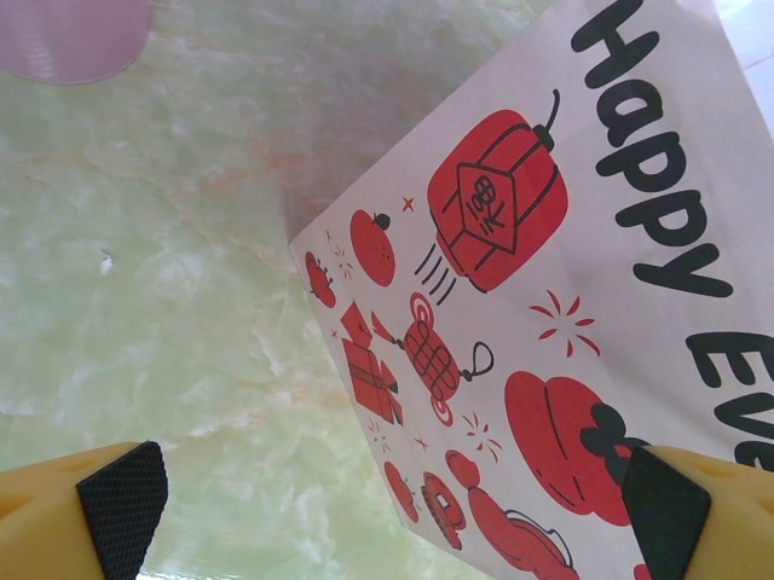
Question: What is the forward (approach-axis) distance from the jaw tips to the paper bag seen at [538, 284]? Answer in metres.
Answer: That'd be 0.063 metres.

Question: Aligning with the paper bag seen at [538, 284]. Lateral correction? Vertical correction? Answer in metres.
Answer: Roughly 0.045 metres right and 0.001 metres up.

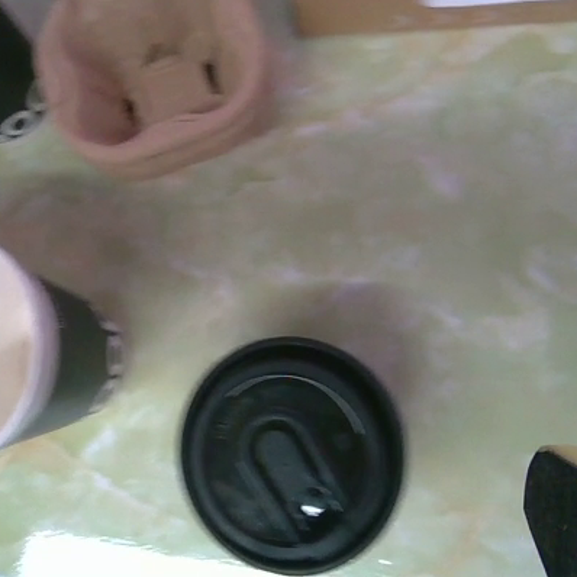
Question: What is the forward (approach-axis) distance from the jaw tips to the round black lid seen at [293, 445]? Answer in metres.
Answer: That'd be 0.091 metres.

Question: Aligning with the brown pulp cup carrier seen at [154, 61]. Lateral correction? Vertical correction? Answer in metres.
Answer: Roughly 0.048 metres left and 0.041 metres up.

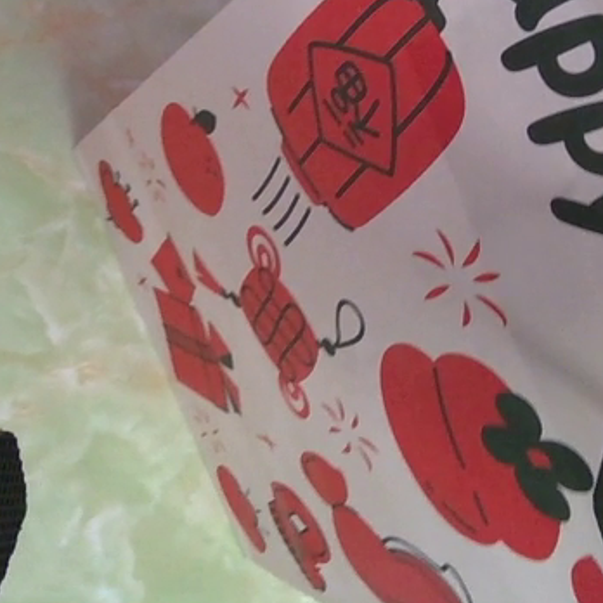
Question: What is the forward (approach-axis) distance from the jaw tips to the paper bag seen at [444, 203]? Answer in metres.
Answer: That'd be 0.052 metres.

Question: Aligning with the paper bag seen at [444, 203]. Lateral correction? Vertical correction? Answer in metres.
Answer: Roughly 0.027 metres right and 0.007 metres up.

